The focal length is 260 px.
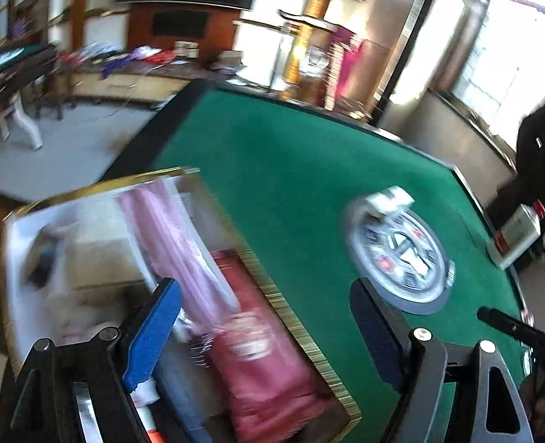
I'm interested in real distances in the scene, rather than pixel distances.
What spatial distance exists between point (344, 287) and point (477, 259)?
37.6 centimetres

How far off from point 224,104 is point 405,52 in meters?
1.707

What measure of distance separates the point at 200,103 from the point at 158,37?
1940 mm

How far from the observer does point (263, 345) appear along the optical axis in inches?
6.92

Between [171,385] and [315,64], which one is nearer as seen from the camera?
[171,385]

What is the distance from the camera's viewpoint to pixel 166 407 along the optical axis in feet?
0.452

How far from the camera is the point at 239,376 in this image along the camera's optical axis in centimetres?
15.3

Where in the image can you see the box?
[303, 333]

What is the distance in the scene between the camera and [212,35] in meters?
1.672

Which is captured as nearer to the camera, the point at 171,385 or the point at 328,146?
the point at 171,385

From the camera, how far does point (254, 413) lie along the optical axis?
0.142 m

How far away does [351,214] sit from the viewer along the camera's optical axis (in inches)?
15.04

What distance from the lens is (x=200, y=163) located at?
14.43 inches

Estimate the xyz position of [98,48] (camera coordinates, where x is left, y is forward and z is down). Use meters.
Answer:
(1.574, 1.534, -1.579)

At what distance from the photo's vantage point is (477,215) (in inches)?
21.52

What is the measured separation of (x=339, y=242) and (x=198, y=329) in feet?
0.747

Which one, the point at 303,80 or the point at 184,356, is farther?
the point at 303,80

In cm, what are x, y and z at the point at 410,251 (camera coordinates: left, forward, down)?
(-21.9, 36.5, 4.9)
